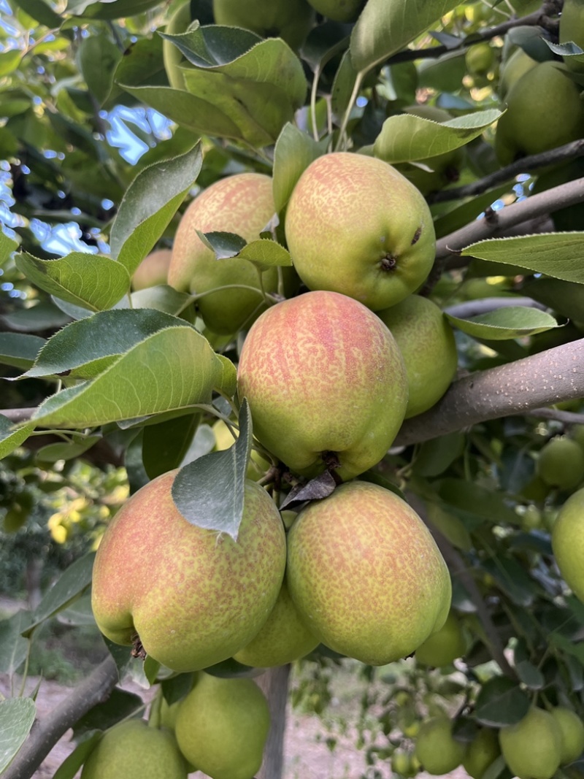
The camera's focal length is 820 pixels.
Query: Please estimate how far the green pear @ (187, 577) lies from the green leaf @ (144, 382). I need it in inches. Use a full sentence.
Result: The Euclidean distance from the green pear @ (187, 577) to the green leaf @ (144, 382) measures 3.1 in.
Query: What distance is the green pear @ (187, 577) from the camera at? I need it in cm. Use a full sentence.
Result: Relative to the camera, the green pear @ (187, 577) sits at a depth of 31.2 cm.
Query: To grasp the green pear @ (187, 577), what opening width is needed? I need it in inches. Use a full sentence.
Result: A grasp on the green pear @ (187, 577) requires a jaw opening of about 3.0 in.
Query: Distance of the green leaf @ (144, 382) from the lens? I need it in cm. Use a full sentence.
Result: Along the camera's viewing axis, the green leaf @ (144, 382) is 28.9 cm out.
